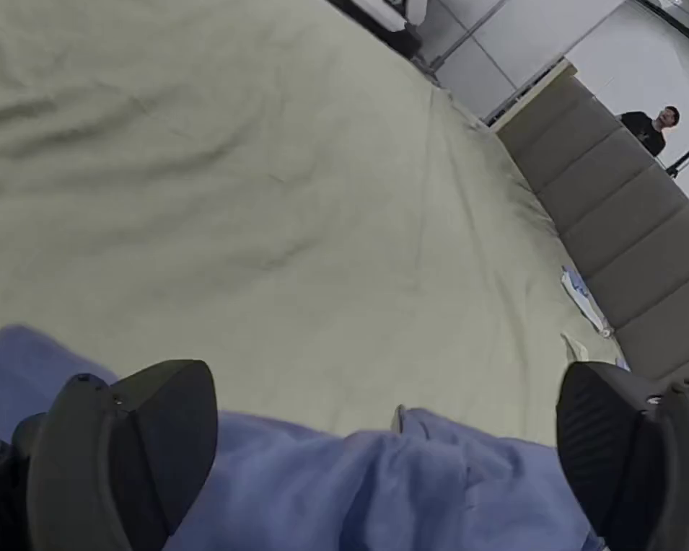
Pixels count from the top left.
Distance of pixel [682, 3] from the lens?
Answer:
182.9 inches
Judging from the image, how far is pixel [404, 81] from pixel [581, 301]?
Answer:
25.6 inches
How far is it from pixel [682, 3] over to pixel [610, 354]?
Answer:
338.4 inches
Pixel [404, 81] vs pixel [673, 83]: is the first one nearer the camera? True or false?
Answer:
true
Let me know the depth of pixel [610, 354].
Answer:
29.7 inches
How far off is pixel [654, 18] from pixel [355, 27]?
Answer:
333.5 inches
